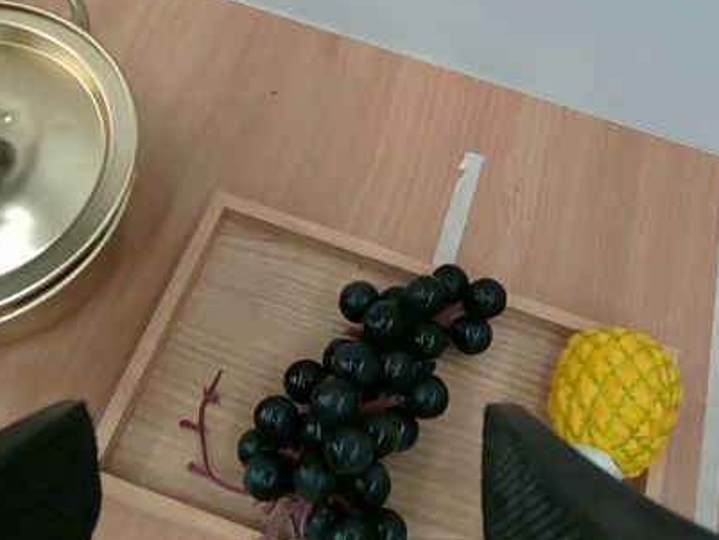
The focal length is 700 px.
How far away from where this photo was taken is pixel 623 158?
17.11 inches

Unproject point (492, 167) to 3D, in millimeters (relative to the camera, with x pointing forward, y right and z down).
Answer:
(424, 81, -63)

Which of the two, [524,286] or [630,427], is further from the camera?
[524,286]

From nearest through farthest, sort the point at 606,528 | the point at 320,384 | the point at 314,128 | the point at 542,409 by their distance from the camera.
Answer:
1. the point at 606,528
2. the point at 320,384
3. the point at 542,409
4. the point at 314,128

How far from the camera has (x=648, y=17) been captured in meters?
0.366

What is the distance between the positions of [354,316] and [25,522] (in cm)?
24.8

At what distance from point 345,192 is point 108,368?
0.531 ft

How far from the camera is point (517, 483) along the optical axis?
99 mm

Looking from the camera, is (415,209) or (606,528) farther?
(415,209)

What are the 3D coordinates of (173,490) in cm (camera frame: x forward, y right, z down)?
(33.0, -8.7, 10.3)

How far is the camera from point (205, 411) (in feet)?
1.135

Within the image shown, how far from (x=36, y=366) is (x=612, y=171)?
0.349 metres

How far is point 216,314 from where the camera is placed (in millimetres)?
366

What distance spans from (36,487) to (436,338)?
0.811 feet

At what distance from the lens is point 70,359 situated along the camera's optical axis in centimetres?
35.9

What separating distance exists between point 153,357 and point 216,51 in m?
0.208

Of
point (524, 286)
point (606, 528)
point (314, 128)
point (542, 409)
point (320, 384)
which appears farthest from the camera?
point (314, 128)

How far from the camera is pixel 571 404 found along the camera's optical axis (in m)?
0.316

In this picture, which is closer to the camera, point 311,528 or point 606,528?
point 606,528

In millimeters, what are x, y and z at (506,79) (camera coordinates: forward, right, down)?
(444, 95, -123)

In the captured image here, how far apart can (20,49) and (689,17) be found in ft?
1.135

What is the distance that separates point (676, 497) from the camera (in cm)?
35.6

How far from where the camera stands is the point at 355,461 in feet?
0.937
